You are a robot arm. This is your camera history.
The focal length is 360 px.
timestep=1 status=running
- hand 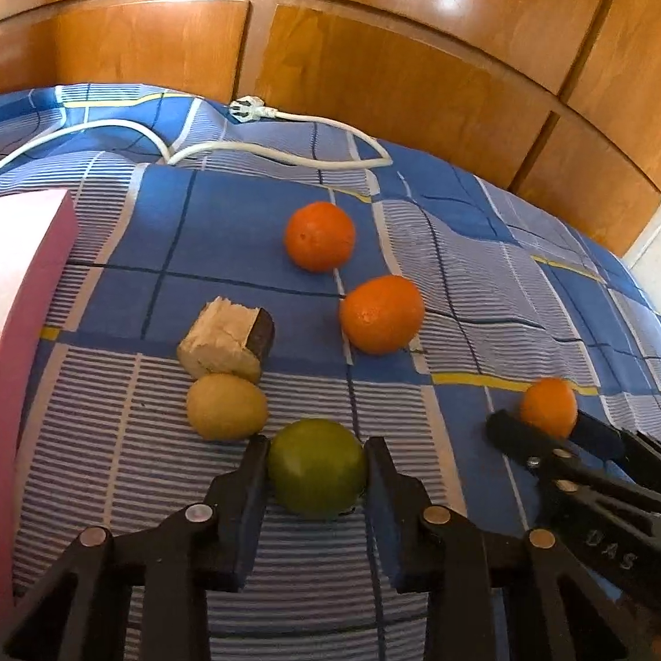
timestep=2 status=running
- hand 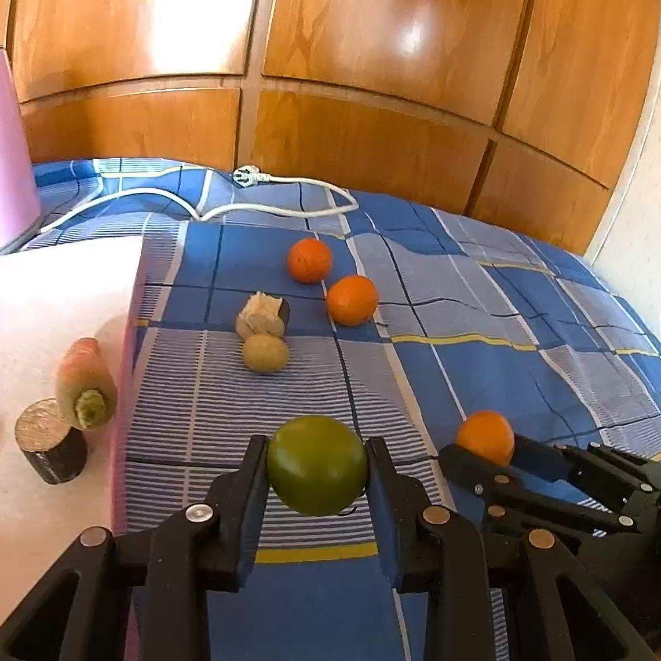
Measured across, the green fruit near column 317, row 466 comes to 3 cm.
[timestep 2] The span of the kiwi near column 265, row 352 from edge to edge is 3 cm.
